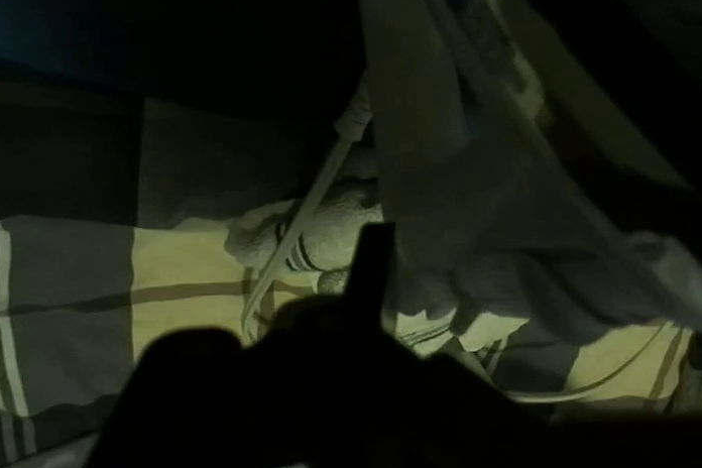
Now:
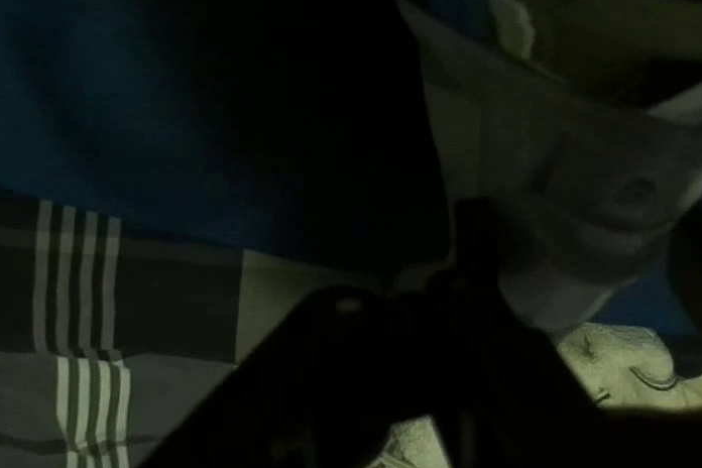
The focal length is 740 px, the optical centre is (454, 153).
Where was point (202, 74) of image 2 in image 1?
out of view
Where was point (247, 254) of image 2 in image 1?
[150, 103]
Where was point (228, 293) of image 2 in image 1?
[125, 146]
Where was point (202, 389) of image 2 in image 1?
[96, 255]
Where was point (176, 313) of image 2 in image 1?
[62, 169]
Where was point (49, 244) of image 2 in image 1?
out of view
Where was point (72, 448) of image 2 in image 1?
out of view
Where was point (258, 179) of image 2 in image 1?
[159, 12]
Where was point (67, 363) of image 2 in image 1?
out of view
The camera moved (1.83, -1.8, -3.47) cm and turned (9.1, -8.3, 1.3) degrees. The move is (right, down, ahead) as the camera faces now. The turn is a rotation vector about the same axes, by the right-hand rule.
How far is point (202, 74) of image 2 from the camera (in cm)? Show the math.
Match in image 1: out of view, so can't triangulate
Estimated depth ≈ 32.9 cm
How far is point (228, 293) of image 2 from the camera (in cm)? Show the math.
Match in image 1: (125, 146)
Lens distortion: small
Without the rotation = (125, 146) rotated by (-9.1, 8.3, -1.3) degrees = (245, 268)
Parallax in y = 268 − 293 = -25 px
Pixels from centre = 268 − 153 = 115 px
Depth = (focal length × move down − pixels from centre × move ahead) / parallax = (740 × (-1.8) − 115 × (-3.47)) / (-25) = (-1332 − (-399.05)) / (-25) = -932.95 / (-25) = 37.3 cm
